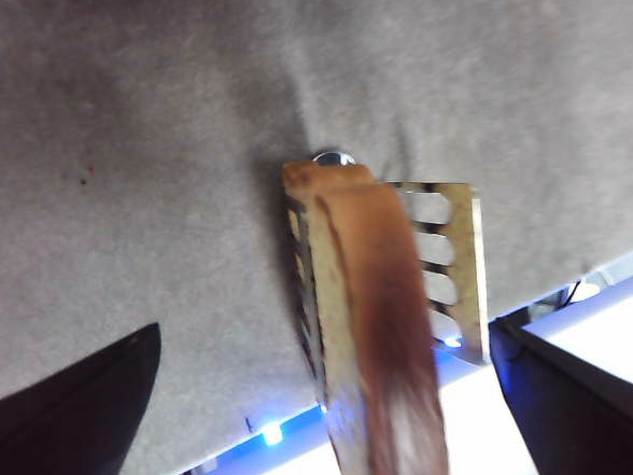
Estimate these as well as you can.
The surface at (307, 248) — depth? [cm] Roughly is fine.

18

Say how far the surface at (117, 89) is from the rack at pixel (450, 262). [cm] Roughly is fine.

17

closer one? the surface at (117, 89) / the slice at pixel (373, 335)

slice at pixel (373, 335)

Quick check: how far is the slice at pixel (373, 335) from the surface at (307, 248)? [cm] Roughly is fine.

8

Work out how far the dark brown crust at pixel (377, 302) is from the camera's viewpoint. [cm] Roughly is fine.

10

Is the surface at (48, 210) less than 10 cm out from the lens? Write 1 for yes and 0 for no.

0

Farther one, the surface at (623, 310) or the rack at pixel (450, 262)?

surface at (623, 310)

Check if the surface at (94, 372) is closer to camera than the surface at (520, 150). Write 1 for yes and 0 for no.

1

